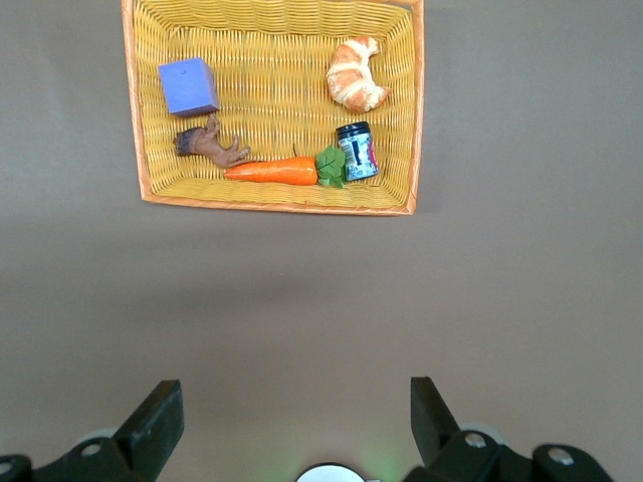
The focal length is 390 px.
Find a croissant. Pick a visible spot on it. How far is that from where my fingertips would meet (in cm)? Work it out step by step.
Where the fingertips would meet: pixel (298, 384), depth ≈ 16.4 cm
Croissant: pixel (354, 89), depth ≈ 53.7 cm
Ahead = object depth - fingertip depth = 53.7 - 16.4 = 37.3 cm
Right of the fingertips ≈ 5.3 cm
Down from the fingertips ≈ -27.2 cm
Distance = √(ahead² + right² + down²) = √(37.3² + 5.3² + (-27.2)²) = 46.5 cm
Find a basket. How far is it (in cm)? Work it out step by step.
Position in the image: (268, 49)
Edge pixels: (132, 107), (422, 107)
Size in the image = 422 - 132 = 290 px
Real size ≈ 39.4 cm
Depth = focal length × real size / size in the image = 390 × 39.4 / 290 = 53.0 cm
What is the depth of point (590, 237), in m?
0.614
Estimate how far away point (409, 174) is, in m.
0.557
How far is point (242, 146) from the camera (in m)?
0.598
